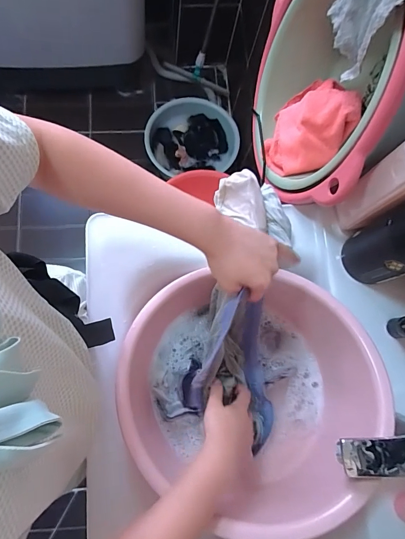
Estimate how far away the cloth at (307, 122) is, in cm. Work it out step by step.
Edges: (340, 85), (275, 174)
Real size ~ 18.9 cm
Size in the image = sqrt((340 - 275)**2 + (174 - 85)**2) = 110 px
Focal length ~ 330 px
Distance from the camera = focal length * real size / size in the image = 330 * 18.9 / 110 = 56.7 cm
